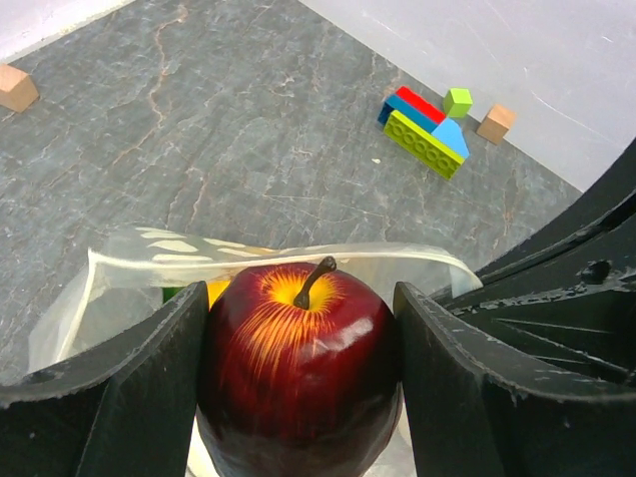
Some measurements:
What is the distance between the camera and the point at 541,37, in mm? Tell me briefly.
476 mm, roughly.

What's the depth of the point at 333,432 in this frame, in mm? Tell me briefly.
Somewhere near 111 mm.

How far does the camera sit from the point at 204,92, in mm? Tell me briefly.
That's 492 mm.

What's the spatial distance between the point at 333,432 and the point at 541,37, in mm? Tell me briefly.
Just about 513 mm.

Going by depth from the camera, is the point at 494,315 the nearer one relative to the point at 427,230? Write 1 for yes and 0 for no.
1

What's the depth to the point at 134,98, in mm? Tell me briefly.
I'd estimate 472 mm.

